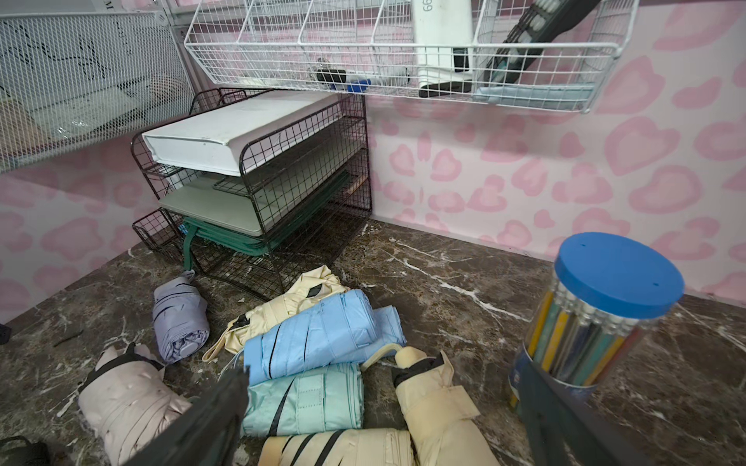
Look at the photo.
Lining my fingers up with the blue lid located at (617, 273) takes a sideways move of 16.4 centimeters to the right.
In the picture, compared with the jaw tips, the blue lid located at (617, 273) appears higher.
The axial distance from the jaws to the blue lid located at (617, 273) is 8.9 centimeters.
